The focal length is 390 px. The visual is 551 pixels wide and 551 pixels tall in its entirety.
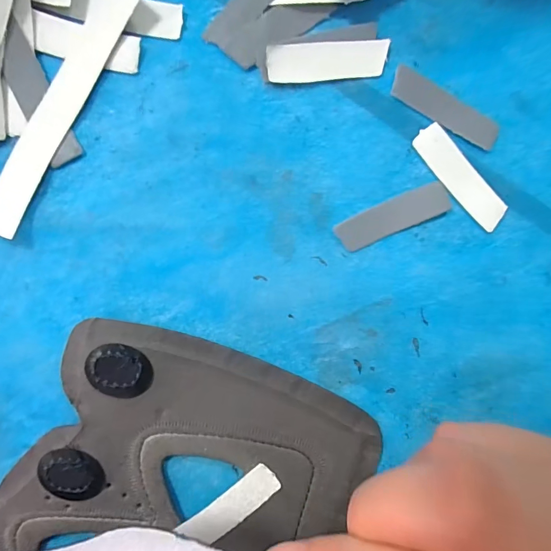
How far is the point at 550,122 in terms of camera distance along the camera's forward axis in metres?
0.158

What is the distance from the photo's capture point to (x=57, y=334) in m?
0.154

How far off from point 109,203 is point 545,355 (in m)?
0.184

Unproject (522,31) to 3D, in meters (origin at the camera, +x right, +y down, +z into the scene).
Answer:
(0.099, -0.098, 0.156)

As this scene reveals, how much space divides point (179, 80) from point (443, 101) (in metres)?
0.104

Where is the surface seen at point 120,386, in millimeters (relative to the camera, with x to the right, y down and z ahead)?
(-58, 41, 145)

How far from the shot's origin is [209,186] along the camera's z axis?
0.153 m

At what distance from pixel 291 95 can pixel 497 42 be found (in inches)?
3.40

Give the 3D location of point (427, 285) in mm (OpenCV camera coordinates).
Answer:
(61, 4, 155)

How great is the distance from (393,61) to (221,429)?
6.28 inches

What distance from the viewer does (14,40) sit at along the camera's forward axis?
140mm

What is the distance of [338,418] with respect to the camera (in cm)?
15.5

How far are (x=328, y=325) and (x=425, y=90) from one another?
101mm

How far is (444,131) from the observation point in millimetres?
154

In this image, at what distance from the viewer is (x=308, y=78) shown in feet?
0.499

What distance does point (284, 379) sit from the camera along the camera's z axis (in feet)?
0.506

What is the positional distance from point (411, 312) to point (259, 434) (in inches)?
3.06

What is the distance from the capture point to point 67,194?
5.88 inches
